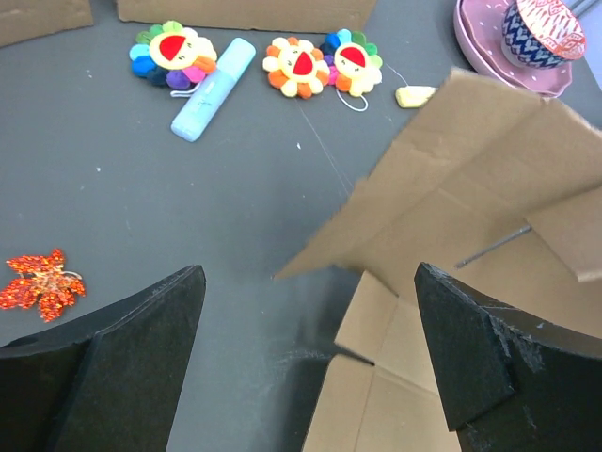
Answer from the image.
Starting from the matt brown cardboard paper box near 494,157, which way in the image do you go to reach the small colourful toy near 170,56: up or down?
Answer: up
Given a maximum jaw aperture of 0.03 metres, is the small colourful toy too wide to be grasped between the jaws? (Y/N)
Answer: Y
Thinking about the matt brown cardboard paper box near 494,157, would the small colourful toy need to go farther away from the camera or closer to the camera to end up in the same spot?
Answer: closer
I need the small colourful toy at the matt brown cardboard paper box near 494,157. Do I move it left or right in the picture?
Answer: right
